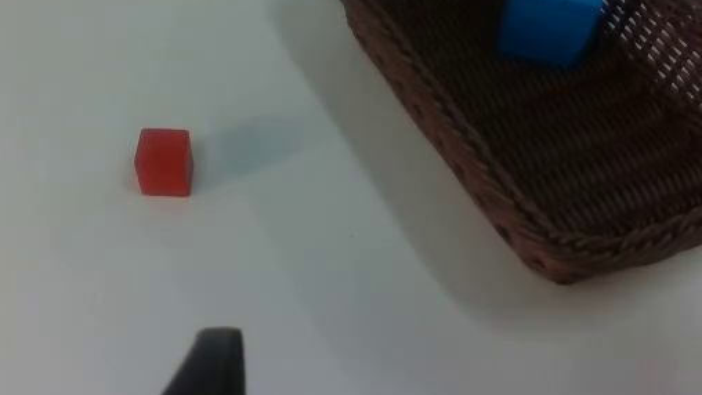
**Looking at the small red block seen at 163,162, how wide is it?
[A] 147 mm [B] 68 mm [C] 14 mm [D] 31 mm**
D

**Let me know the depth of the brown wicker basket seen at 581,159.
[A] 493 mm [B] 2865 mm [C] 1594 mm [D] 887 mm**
A

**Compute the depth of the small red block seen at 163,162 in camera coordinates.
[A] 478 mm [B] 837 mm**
A

